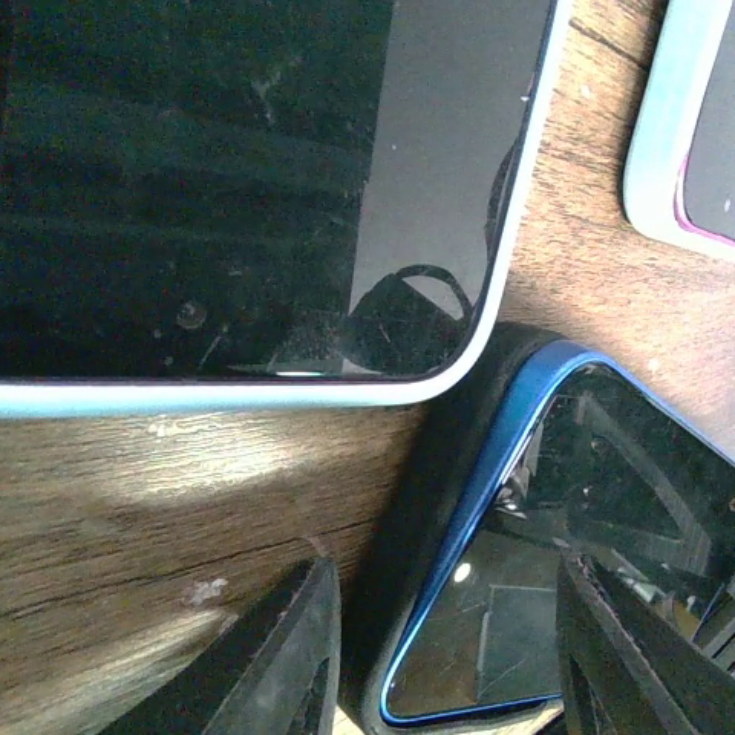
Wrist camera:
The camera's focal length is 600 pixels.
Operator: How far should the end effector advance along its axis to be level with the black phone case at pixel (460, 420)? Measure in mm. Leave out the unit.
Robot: 12
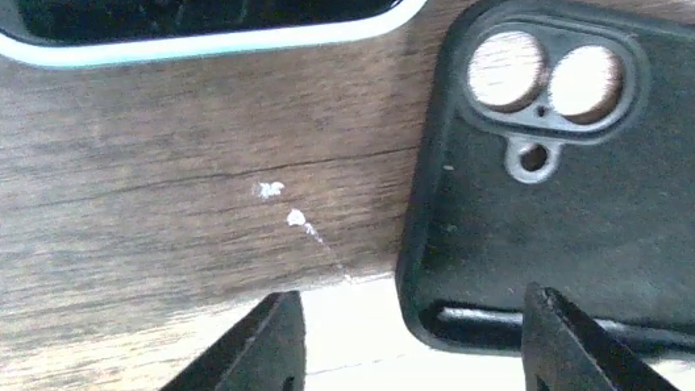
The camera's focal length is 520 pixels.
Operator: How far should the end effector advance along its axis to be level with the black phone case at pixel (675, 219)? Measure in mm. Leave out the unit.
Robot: 32
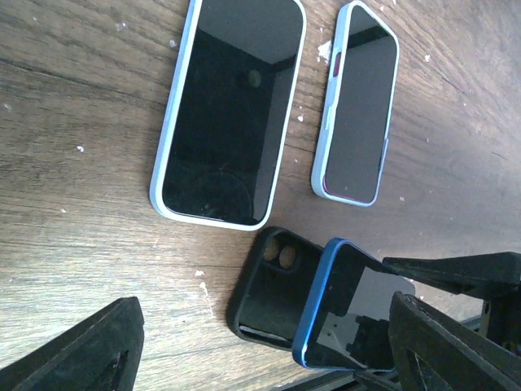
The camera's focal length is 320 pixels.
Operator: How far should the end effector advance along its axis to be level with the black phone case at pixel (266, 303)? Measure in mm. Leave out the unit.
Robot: 93
